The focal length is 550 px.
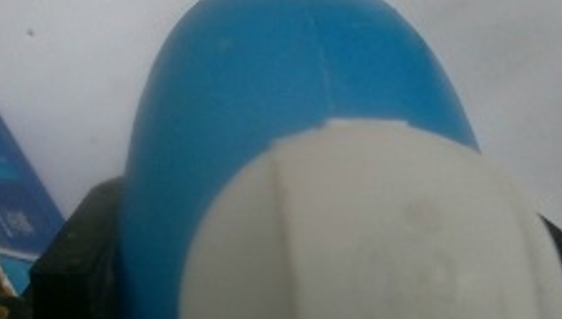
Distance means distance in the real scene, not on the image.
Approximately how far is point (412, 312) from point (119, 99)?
402 mm

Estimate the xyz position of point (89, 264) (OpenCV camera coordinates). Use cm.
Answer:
(-2.6, 1.4, 7.2)

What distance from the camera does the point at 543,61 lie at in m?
0.46

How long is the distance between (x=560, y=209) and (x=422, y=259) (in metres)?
0.45

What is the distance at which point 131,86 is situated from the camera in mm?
427

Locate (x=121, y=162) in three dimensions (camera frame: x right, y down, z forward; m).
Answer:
(-0.125, 0.002, 0.419)

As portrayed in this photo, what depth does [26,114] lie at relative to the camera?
1.366 ft

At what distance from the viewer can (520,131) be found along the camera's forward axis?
0.45m

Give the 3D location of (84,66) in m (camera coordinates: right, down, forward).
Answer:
(-0.157, -0.074, 0.425)

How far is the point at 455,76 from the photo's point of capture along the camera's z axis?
1.489ft

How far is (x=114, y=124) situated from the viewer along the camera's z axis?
42.2 centimetres

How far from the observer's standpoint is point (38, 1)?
1.406 ft

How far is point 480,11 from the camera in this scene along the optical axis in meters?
0.46

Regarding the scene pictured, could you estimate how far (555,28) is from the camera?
18.32 inches

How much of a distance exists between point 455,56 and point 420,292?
0.43 metres
